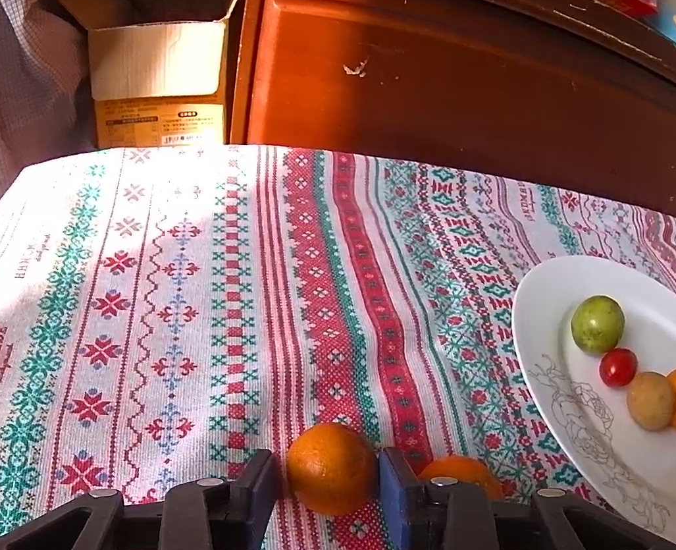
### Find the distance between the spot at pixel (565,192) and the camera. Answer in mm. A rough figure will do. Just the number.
362

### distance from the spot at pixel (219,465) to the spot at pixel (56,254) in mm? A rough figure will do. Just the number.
145

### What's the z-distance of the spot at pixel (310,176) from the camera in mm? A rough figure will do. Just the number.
300

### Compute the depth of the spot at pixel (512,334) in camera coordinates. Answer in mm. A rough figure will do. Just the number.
241

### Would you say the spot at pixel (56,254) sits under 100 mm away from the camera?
no

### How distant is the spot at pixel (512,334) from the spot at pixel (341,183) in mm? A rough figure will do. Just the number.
139

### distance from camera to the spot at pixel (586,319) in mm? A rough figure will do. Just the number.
228

